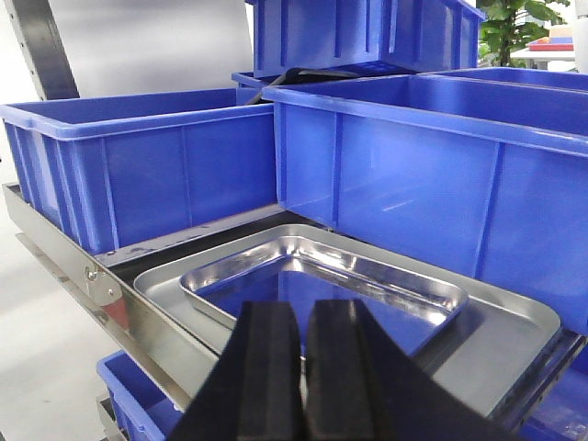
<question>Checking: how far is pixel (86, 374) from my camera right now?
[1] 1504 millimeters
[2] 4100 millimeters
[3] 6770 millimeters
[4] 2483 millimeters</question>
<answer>[1]</answer>
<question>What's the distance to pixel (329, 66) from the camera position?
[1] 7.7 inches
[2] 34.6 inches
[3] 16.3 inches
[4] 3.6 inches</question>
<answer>[2]</answer>
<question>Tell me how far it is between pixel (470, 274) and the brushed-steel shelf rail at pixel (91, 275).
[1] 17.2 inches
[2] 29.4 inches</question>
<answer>[1]</answer>
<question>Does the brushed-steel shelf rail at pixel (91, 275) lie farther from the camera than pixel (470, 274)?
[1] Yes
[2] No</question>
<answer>[1]</answer>
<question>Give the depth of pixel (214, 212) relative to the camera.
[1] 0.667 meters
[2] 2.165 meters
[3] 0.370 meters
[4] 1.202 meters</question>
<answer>[1]</answer>
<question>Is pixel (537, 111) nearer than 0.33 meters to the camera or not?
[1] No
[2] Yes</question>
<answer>[1]</answer>
